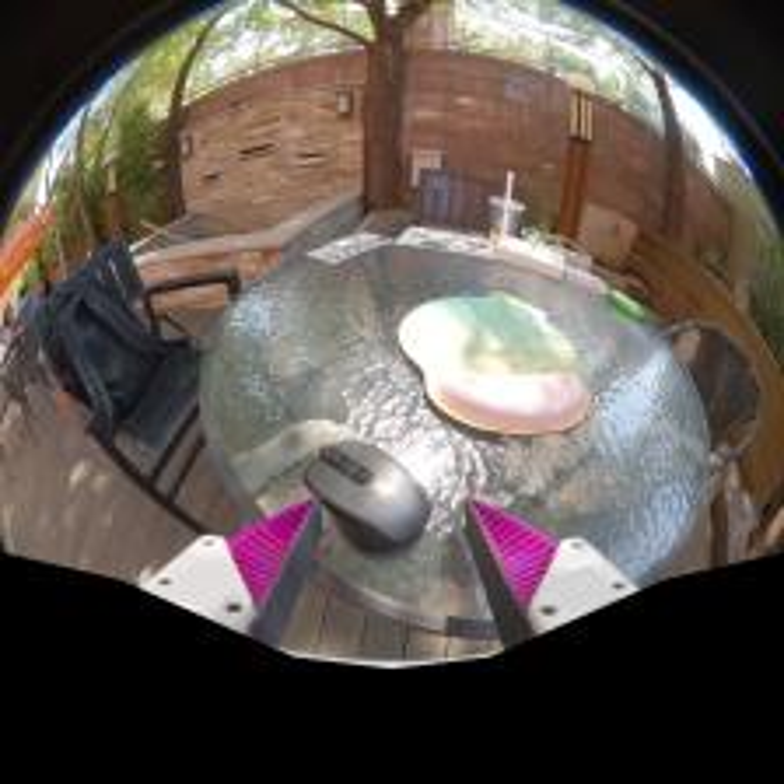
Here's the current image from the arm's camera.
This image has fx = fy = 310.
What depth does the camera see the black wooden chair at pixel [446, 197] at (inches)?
44.9 in
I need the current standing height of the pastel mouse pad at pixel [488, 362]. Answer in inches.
1.0 in
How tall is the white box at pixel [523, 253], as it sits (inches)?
1.3 in
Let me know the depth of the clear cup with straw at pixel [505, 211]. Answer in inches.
23.2 in
